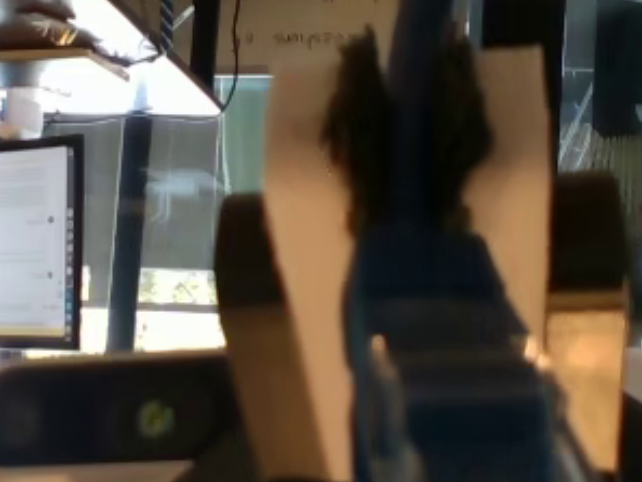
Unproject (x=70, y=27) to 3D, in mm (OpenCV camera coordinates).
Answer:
(-353, -301, 1861)

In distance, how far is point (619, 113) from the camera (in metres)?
2.595

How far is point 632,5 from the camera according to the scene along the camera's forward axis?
2593mm

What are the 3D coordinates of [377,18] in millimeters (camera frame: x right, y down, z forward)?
(106, -420, 2505)

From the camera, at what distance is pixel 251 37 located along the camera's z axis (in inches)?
99.67

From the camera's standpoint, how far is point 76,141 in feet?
7.313

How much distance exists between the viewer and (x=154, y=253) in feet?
9.068

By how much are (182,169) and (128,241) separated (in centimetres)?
18.9

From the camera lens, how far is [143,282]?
275.4cm

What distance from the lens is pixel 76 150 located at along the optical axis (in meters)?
2.228

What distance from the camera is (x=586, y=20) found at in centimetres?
260.7

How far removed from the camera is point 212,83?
235.1 centimetres

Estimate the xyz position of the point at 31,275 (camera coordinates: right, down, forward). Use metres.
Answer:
(-0.487, 0.058, 2.204)
